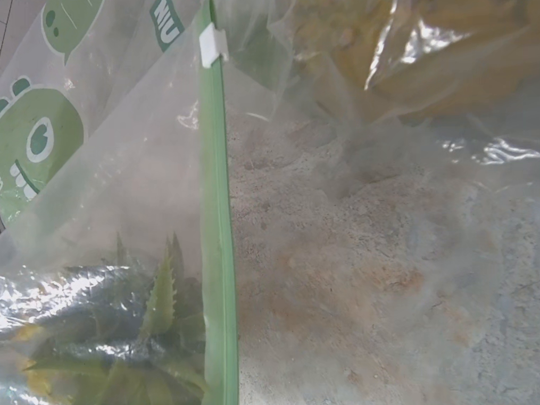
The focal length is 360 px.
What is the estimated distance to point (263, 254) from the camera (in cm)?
26.8

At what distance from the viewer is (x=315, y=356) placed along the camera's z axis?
0.24 metres

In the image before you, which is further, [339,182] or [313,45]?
[339,182]

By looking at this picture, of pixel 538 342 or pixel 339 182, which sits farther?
pixel 339 182

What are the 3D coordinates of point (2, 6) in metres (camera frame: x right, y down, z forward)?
(-0.414, -0.283, 0.519)

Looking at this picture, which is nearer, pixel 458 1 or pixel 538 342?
pixel 458 1

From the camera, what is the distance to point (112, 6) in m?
0.34

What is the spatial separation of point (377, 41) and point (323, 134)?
0.409ft

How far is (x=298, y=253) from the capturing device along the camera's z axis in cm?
25.4

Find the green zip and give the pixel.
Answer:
(217, 238)

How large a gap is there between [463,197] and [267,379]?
16.2 cm

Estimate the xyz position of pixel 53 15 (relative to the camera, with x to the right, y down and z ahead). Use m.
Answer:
(-0.234, -0.187, 0.370)

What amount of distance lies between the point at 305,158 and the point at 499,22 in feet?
0.47

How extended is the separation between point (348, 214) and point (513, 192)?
7.9cm

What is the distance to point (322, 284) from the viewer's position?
24.2 cm

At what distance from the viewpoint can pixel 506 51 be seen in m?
0.13

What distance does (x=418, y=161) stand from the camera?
8.78 inches

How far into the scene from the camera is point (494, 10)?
12.5 cm
